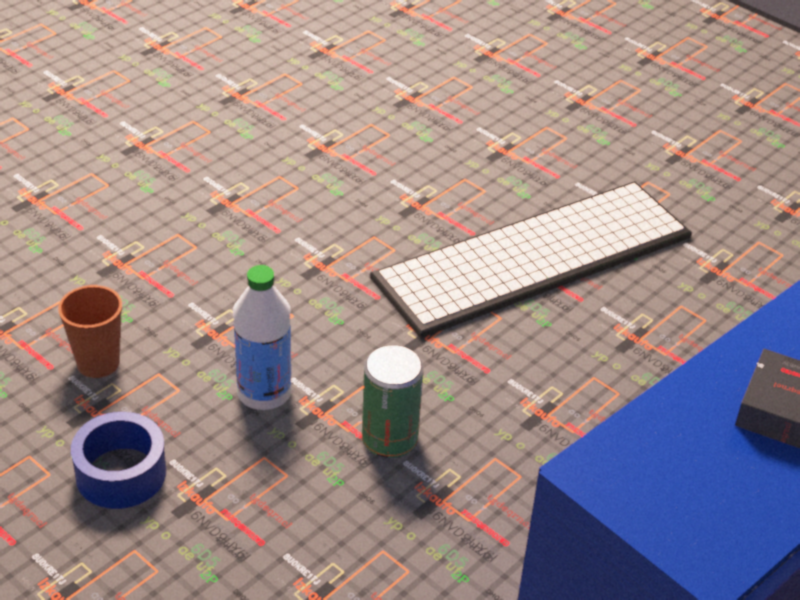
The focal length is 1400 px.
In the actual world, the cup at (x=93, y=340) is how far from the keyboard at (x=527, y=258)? about 58 cm
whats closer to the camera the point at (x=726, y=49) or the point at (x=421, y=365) the point at (x=421, y=365)
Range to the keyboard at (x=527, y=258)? about 185 cm
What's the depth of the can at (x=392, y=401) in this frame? about 153 cm
